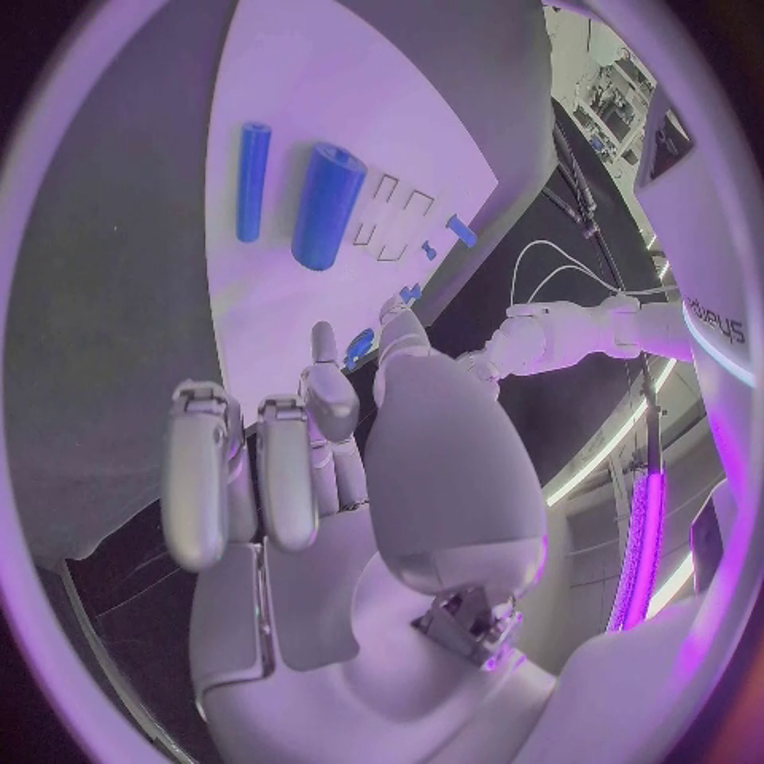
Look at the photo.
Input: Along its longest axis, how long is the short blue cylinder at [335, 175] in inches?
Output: 2.4
